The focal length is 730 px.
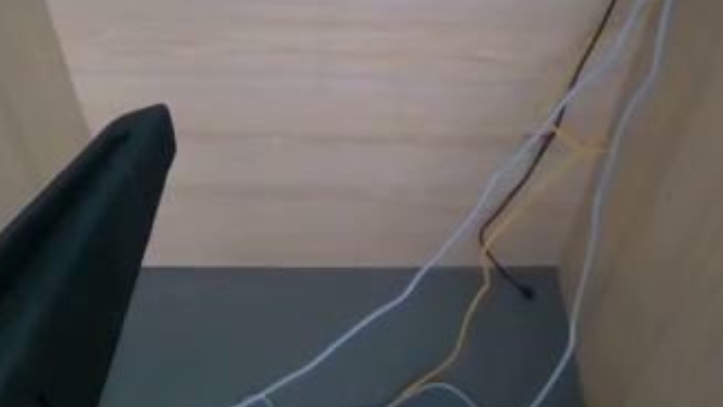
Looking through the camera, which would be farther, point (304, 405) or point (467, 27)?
point (304, 405)

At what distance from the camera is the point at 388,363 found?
1.231 metres

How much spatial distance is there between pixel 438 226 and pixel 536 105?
30.4 centimetres

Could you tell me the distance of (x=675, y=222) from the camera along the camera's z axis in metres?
0.866

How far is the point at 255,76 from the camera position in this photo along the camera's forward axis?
1.005m

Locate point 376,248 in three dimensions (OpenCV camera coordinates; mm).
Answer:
(30, 79, 1297)

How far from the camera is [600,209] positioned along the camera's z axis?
110.4 centimetres

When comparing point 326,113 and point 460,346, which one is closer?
point 326,113

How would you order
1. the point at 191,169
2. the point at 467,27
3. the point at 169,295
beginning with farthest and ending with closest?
1. the point at 169,295
2. the point at 191,169
3. the point at 467,27

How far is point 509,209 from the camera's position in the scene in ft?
3.968

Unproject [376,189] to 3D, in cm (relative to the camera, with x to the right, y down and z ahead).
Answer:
(2.8, -2.3, 117.7)

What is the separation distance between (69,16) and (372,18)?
1.244ft

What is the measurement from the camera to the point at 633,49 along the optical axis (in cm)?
94.3

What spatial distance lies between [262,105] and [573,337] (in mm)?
640

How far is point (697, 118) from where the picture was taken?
2.665 feet

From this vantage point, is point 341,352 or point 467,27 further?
point 341,352

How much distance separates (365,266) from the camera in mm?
1335

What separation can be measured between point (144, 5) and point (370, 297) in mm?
626

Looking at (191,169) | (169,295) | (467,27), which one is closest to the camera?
(467,27)

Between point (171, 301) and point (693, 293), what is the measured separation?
0.847m

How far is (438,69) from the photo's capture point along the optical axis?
99.3 centimetres

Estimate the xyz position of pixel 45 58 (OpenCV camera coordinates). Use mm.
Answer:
(-388, -180, 927)

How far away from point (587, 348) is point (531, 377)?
10.5 centimetres
